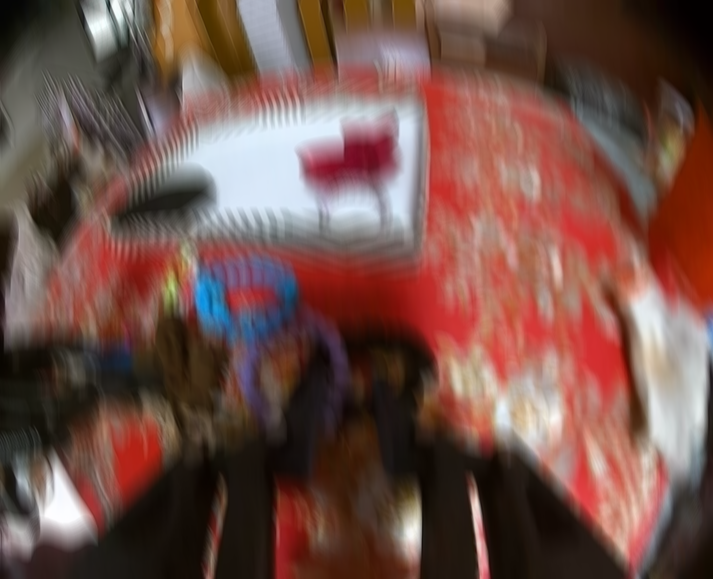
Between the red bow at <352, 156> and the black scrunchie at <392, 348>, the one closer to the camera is the black scrunchie.
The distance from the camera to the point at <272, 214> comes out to 0.209 m.
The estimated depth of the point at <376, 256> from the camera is 0.159 m.
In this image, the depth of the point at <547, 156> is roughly 0.212 m.
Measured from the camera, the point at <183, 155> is 0.300 m away.
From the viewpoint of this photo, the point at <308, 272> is 0.174 m away.
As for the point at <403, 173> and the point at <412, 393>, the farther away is the point at <403, 173>.
